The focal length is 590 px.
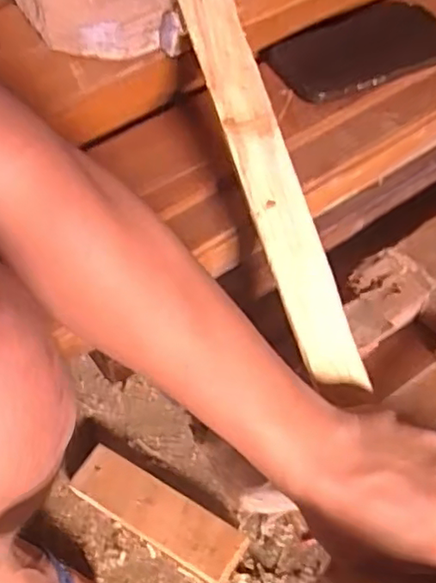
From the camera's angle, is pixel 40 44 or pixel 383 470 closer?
pixel 383 470

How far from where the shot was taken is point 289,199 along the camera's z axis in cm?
40.5

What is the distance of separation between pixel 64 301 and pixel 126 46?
0.823ft

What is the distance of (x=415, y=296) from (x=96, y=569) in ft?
1.33

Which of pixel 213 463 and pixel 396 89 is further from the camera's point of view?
pixel 396 89

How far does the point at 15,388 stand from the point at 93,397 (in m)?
0.53

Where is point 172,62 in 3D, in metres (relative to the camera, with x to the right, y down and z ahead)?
(-0.037, -0.161, 0.478)

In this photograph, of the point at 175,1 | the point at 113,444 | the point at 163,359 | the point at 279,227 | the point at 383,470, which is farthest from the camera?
the point at 113,444

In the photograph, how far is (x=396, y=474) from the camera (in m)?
0.32

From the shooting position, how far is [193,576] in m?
0.57

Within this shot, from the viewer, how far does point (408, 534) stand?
0.31m

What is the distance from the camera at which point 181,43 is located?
447mm

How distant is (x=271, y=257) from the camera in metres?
0.39

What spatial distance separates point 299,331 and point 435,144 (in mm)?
267

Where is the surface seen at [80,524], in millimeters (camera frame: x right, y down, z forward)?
(-150, 254, 592)

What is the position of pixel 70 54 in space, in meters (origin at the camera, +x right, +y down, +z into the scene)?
(-0.106, -0.158, 0.447)

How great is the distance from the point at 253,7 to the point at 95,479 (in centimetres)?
44.0

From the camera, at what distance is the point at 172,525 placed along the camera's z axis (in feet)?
1.87

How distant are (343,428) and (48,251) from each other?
0.604 ft

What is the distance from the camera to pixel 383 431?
0.33 metres

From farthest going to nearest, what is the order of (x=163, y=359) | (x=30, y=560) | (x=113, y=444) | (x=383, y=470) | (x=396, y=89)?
(x=113, y=444), (x=396, y=89), (x=30, y=560), (x=383, y=470), (x=163, y=359)

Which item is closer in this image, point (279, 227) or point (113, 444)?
point (279, 227)

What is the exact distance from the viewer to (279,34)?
53.9cm
